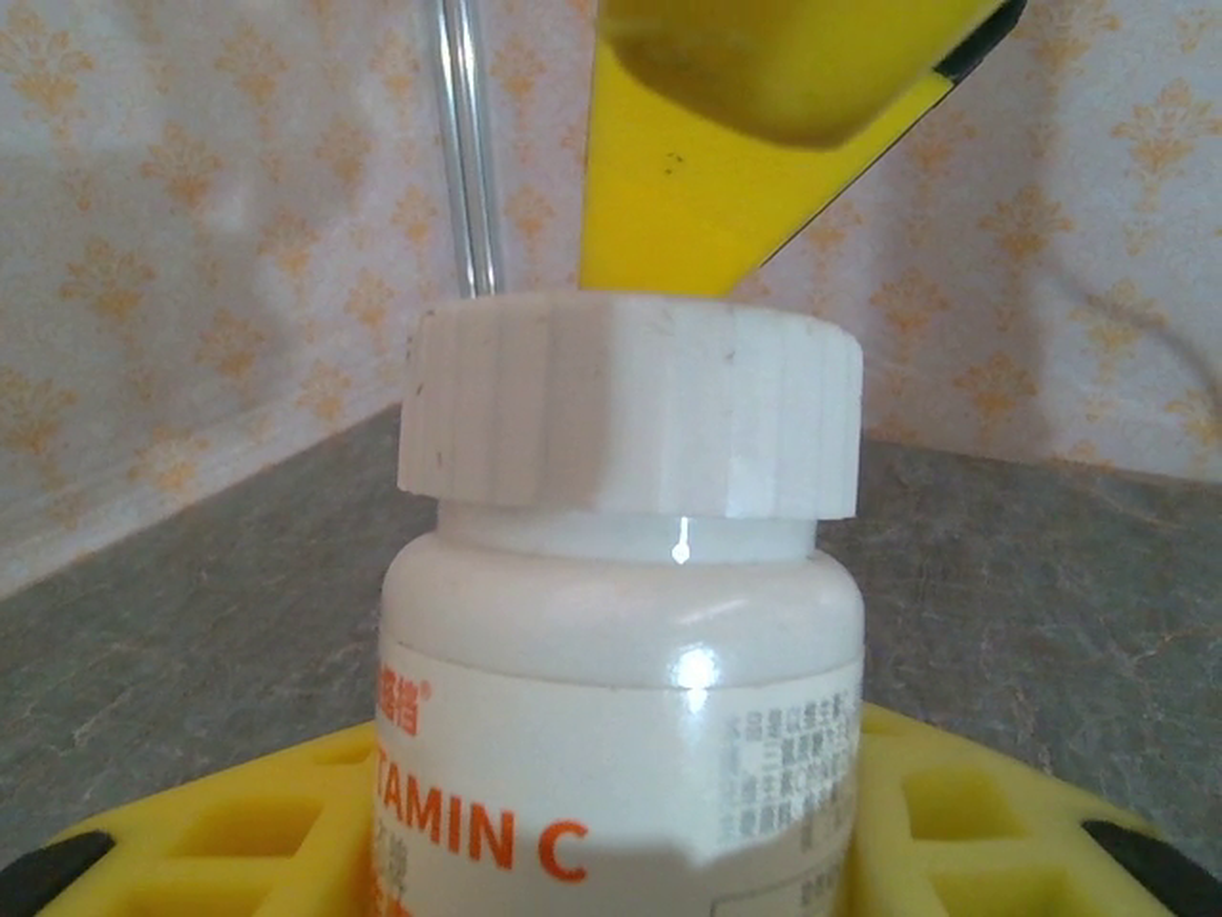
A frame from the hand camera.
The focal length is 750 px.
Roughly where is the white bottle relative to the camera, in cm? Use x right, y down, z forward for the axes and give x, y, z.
(0.1, 1.4, 4.9)
